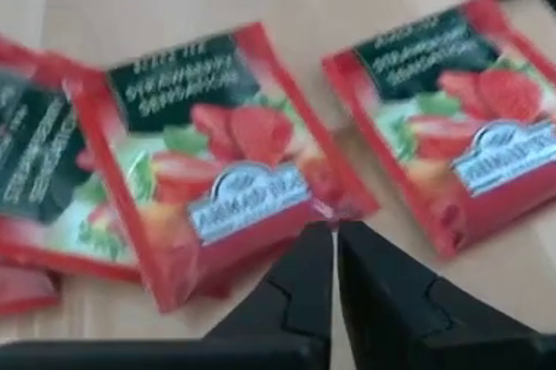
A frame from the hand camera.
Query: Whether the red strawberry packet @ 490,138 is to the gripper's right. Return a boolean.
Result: true
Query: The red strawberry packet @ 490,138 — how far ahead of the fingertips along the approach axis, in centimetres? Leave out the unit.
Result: 3.1
